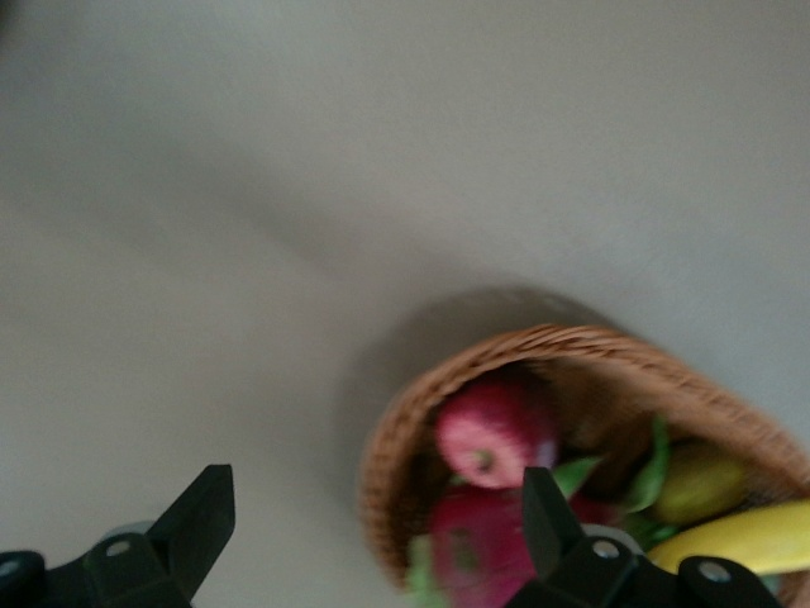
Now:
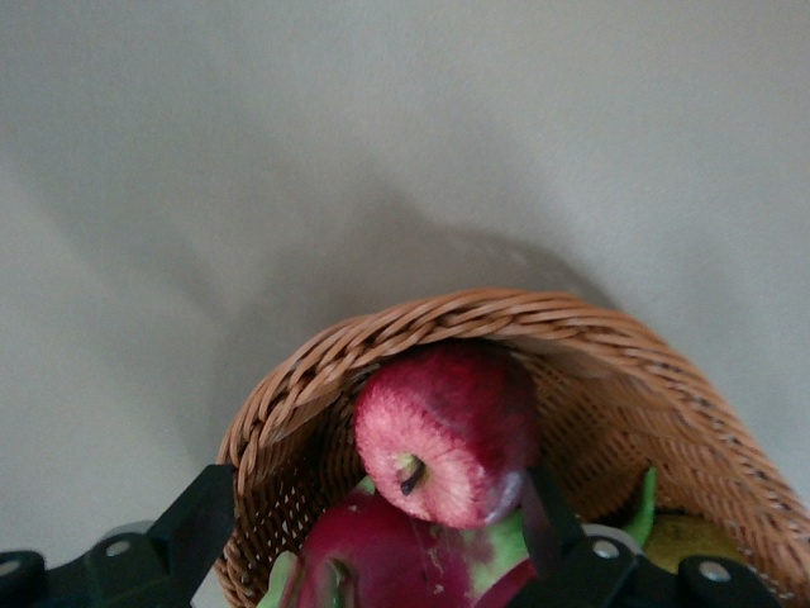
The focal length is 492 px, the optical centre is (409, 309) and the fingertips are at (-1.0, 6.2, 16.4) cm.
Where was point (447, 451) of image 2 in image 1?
[499, 442]
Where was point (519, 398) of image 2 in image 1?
[538, 395]
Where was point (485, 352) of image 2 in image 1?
[509, 373]
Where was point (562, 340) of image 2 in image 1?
[553, 353]
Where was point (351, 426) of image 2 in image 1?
[436, 442]
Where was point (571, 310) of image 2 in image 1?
[552, 334]
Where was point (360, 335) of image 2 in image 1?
[428, 386]
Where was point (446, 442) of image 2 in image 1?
[497, 436]
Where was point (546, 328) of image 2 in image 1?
[540, 349]
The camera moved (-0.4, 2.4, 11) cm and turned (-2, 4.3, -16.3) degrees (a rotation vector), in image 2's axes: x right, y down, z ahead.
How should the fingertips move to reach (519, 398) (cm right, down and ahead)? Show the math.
Same point in image 1: (538, 395)
Lens distortion: small
Without the rotation = (538, 395) rotated by (2, -4.3, 16.3) degrees = (473, 403)
Disparity in x = 473 − 519 = -46 px
Pixels from centre = 473 − 409 = 64 px
Depth = (focal length × move right − pixels from centre × move ahead) / disparity = (492 × (-0.4) − 64 × 11) / (-46) = (-196.8 − 704) / (-46) = -900.8 / (-46) = 19.6 cm
Right of the camera = (x − centre x) × depth / focal length = (519 − 409) × 19.6 / 492 = 4.4 cm
Down from the camera = (y − centre y) × depth / focal length = (398 − 309) × 19.6 / 492 = 3.5 cm
Offset = (right, down, depth) − fingertips = (4.4, 3.5, 19.6) − (-1.0, 6.2, 16.4) = (5.4, -2.7, 3.2) cm
If I closed now, would that point be between the fingertips? no
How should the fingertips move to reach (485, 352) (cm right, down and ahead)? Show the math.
Same point in image 1: (509, 373)
Lens distortion: small
Without the rotation = (509, 373) rotated by (2, -4.3, 16.3) degrees = (452, 375)
Disparity in x = 452 − 485 = -33 px
Pixels from centre = 452 − 409 = 43 px
Depth = (focal length × move right − pixels from centre × move ahead) / disparity = (492 × (-0.4) − 43 × 11) / (-33) = (-196.8 − 473) / (-33) = -669.8 / (-33) = 20.3 cm
Right of the camera = (x − centre x) × depth / focal length = (485 − 409) × 20.3 / 492 = 3.1 cm
Down from the camera = (y − centre y) × depth / focal length = (352 − 309) × 20.3 / 492 = 1.8 cm
Offset = (right, down, depth) − fingertips = (3.1, 1.8, 20.3) − (-1.0, 6.2, 16.4) = (4.1, -4.4, 3.9) cm
If I closed now, would that point be between the fingertips? no
